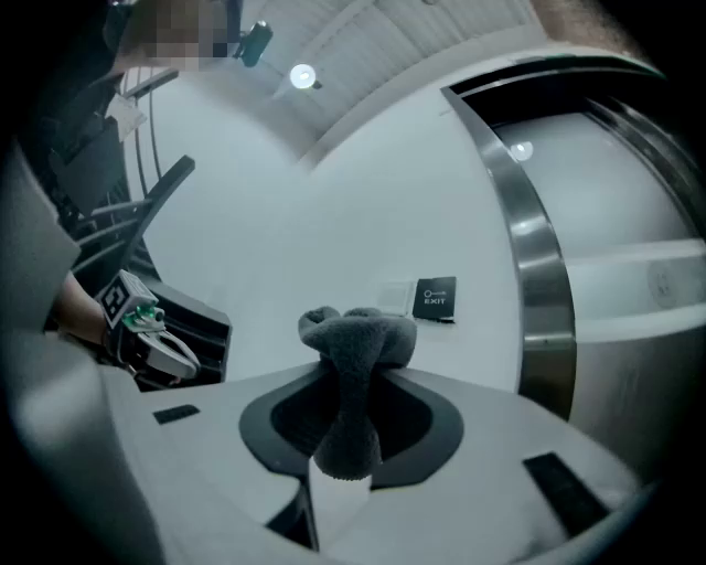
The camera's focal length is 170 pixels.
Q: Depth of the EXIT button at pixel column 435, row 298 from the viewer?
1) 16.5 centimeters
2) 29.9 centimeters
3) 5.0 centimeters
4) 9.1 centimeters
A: 2)
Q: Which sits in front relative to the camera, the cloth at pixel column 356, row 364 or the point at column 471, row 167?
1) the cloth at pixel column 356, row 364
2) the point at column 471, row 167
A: 1)
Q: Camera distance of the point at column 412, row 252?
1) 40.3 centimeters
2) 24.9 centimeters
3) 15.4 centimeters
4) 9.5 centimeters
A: 1)
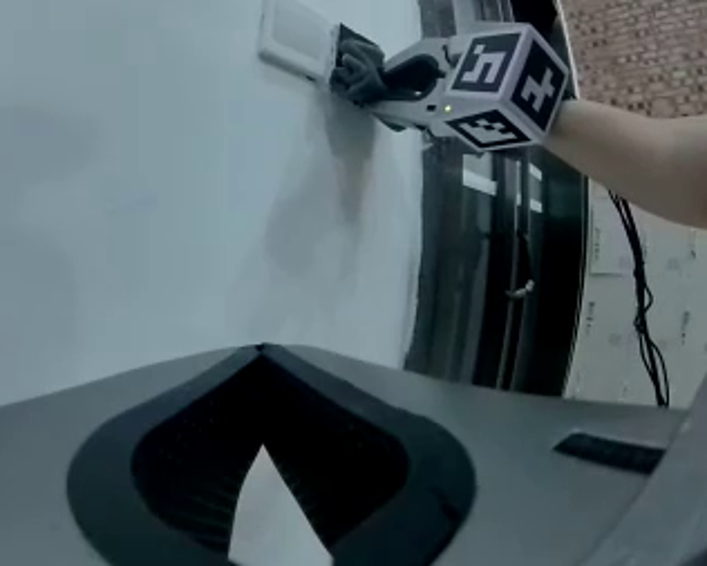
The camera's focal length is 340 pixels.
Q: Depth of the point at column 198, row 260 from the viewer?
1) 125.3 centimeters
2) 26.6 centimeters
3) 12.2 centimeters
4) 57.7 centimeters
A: 2)
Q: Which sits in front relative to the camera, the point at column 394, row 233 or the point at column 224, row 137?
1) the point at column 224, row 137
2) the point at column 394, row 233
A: 1)
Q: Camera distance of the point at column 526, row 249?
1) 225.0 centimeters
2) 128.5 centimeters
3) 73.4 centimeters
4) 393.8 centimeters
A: 2)
